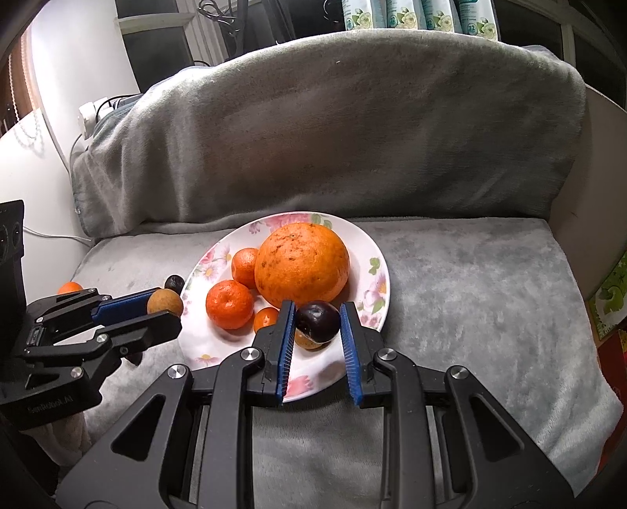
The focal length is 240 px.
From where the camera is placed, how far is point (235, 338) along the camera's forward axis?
0.602 feet

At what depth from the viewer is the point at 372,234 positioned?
24.0 cm

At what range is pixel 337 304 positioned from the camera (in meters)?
0.18

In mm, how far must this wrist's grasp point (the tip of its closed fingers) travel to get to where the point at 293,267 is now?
37

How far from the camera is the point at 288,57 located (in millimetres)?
157

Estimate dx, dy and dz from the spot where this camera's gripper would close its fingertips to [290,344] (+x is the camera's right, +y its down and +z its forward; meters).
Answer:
(-0.012, 0.004, -0.034)

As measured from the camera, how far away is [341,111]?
18.4cm

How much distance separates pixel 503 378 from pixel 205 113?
1.114 ft

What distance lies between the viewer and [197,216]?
31.8 cm

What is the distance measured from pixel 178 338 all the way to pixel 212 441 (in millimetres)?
148

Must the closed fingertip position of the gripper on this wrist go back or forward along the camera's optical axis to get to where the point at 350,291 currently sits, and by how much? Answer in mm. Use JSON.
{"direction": "forward", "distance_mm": 55}

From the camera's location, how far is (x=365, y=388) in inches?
2.64

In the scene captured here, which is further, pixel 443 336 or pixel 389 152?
pixel 389 152

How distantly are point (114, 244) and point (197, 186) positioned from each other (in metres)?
0.28

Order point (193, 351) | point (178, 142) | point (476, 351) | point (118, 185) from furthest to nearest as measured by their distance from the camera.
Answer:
point (118, 185) → point (178, 142) → point (193, 351) → point (476, 351)

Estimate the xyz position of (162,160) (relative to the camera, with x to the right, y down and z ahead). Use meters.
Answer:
(-0.200, -0.114, 0.255)

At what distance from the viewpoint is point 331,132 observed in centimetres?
20.2

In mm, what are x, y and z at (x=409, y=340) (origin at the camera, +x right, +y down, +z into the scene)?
(69, 68, 157)

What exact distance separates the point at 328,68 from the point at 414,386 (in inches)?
8.43

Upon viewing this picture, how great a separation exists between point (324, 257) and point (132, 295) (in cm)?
13.6

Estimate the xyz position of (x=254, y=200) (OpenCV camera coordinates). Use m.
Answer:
(-0.072, -0.056, 0.278)

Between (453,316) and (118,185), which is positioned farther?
(118,185)

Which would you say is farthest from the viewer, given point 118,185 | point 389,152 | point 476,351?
point 118,185

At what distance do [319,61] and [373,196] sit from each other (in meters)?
0.14

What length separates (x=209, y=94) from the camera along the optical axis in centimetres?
18.2

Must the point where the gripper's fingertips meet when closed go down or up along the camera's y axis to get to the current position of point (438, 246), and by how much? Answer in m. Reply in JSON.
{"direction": "up", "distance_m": 0.038}

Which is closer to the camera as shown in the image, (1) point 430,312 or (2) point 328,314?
(2) point 328,314
